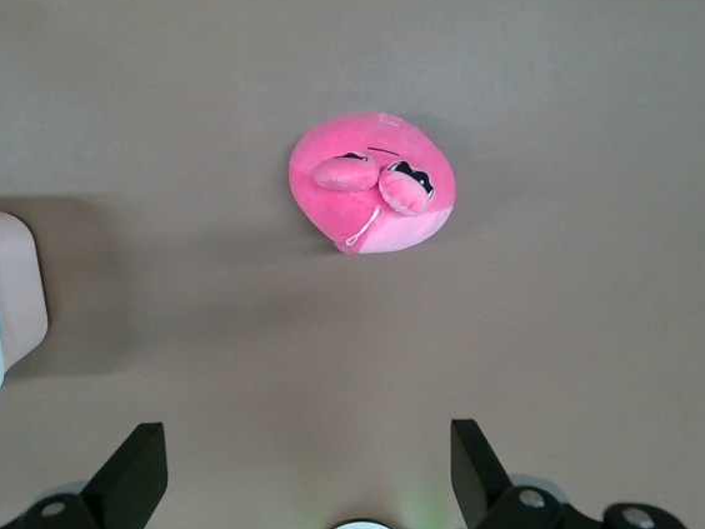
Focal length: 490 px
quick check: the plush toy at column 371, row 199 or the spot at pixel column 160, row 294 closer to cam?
The plush toy at column 371, row 199
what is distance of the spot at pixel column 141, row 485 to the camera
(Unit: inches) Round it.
Approx. 5 inches
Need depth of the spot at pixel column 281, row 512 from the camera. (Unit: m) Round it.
Approx. 0.74 metres
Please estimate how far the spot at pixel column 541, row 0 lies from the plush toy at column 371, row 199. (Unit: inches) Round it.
Approx. 13 inches
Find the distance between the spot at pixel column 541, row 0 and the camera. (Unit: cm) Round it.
Approx. 57 centimetres
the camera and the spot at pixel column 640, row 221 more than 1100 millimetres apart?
No
